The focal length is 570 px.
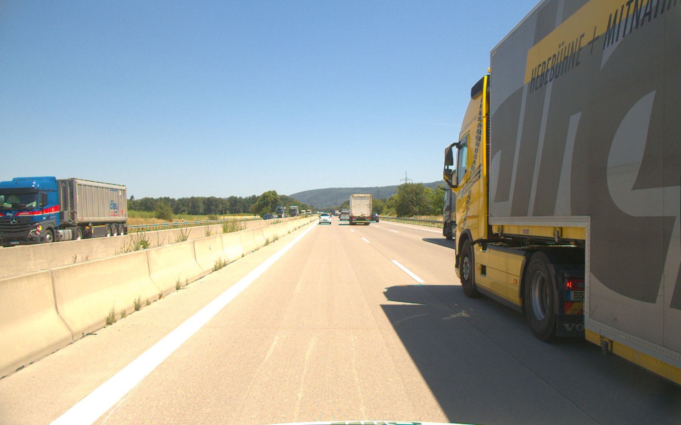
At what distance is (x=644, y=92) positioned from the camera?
482 centimetres

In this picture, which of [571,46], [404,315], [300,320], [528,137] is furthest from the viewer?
[404,315]

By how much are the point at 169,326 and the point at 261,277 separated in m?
5.97

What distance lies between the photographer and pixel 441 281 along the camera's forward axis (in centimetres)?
1312

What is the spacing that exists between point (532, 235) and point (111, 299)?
235 inches

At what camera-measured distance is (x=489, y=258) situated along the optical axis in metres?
9.45

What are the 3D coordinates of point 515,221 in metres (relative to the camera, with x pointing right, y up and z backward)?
(2.38, -0.17, -8.04)

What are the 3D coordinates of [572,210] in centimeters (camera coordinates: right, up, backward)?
(246, -1, -621)

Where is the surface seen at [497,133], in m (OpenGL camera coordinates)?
(2.38, 1.14, -9.02)

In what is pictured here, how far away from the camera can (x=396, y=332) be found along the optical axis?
738 centimetres

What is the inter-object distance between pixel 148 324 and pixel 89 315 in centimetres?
77

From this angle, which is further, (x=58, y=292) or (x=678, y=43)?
(x=58, y=292)

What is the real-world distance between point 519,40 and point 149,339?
616cm

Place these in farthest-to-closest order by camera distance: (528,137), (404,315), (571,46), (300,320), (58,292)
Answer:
(404,315), (300,320), (528,137), (58,292), (571,46)

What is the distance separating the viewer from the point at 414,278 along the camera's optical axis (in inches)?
532

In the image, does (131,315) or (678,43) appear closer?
(678,43)

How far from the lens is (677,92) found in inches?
172

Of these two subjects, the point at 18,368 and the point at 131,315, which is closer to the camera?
the point at 18,368

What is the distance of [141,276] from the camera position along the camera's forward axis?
9.69 m

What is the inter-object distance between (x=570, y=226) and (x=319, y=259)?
1294cm

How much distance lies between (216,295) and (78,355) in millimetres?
4413

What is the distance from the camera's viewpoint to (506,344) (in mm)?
6813

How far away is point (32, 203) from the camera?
31.3m
